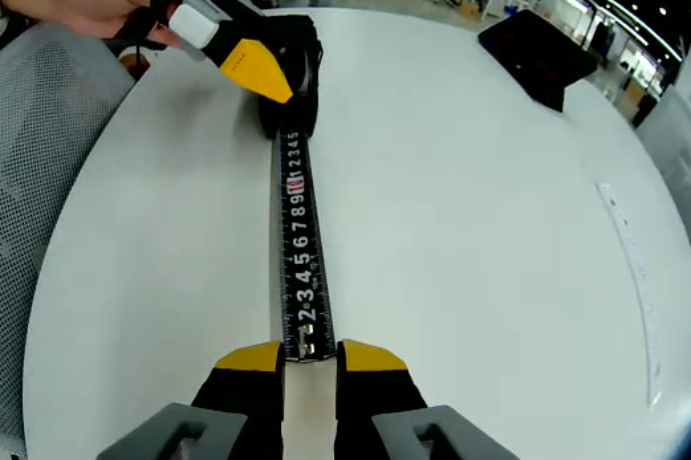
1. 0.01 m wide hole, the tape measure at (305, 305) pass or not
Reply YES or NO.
NO
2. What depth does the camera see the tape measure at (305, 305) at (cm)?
12.0
